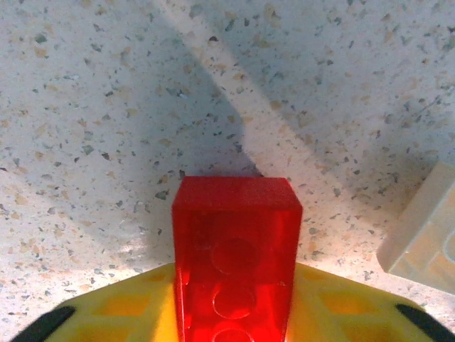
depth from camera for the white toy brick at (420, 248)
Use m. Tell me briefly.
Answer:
The white toy brick at (420, 248) appears at a camera distance of 0.071m.
